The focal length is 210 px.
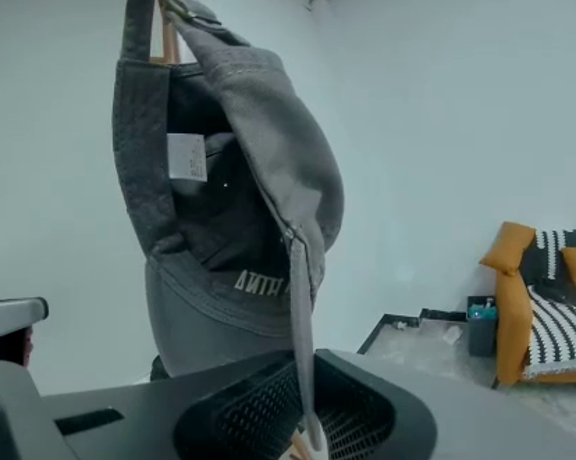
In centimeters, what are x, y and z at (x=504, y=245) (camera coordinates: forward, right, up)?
(68.8, 101.0, -5.7)

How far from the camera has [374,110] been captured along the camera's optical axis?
117.2 cm

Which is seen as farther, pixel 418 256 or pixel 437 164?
pixel 418 256

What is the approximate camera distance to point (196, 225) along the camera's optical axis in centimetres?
16.2

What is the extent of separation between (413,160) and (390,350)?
3.925 feet

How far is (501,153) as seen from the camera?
0.746 m

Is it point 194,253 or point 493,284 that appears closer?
point 194,253

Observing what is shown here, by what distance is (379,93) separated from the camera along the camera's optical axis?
1.121 m

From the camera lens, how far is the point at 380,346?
115.9 cm

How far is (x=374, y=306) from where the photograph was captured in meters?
1.302

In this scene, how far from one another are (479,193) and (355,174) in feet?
2.437

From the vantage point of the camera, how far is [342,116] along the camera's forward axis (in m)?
1.242

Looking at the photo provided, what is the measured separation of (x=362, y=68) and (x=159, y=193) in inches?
60.19

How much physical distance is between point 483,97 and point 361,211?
0.971m

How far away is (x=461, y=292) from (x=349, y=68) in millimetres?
1662

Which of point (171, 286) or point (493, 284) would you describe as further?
point (493, 284)

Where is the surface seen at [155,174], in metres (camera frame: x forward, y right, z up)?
(0.149, -0.102, 0.043)

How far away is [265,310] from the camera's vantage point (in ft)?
0.492

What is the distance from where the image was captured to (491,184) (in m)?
0.821

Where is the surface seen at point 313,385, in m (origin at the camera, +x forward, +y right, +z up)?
(0.087, 0.011, -0.076)

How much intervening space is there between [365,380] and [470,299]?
141.4 centimetres
